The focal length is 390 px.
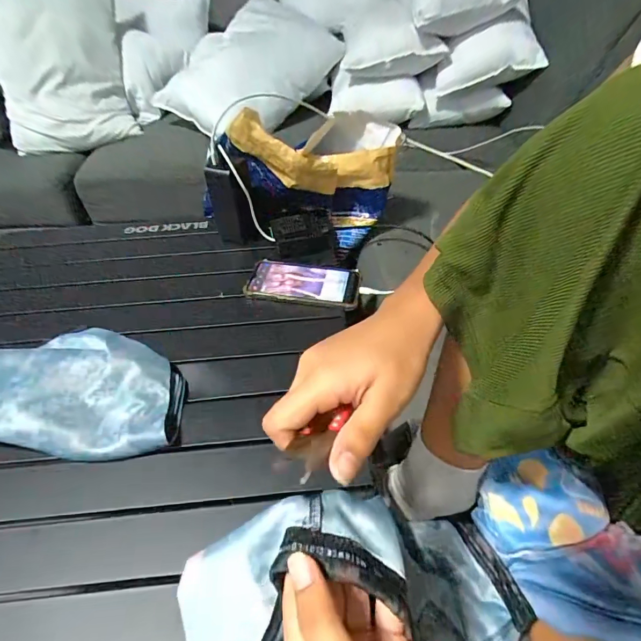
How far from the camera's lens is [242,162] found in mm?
624

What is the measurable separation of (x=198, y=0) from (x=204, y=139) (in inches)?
18.06

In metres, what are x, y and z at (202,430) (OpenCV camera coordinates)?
(-0.129, 0.119, 0.419)

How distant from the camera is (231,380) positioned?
485 millimetres

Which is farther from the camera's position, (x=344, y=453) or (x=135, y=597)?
(x=135, y=597)

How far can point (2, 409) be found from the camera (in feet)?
1.278

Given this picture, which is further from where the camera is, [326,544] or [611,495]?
[611,495]

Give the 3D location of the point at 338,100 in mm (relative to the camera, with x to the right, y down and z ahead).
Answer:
(50, -612, 1073)

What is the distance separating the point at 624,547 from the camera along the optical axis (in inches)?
13.51

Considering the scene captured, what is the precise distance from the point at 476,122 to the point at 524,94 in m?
0.123

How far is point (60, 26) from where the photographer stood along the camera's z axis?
3.317 ft

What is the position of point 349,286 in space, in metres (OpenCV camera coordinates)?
(0.043, -0.050, 0.572)

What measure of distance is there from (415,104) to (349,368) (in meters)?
1.054

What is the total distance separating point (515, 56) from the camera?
940 millimetres

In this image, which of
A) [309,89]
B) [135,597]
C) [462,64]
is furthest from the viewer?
[309,89]

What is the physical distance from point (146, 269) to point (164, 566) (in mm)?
430

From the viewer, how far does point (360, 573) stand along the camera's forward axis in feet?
0.633

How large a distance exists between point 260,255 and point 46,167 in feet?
2.679

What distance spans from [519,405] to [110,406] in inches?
15.44

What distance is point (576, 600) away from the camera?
302 mm

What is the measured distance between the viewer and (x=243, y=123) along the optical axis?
57.7 cm

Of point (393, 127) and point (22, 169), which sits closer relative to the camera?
point (393, 127)

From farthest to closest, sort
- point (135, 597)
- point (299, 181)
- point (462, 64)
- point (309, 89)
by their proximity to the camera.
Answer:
point (309, 89) → point (462, 64) → point (299, 181) → point (135, 597)
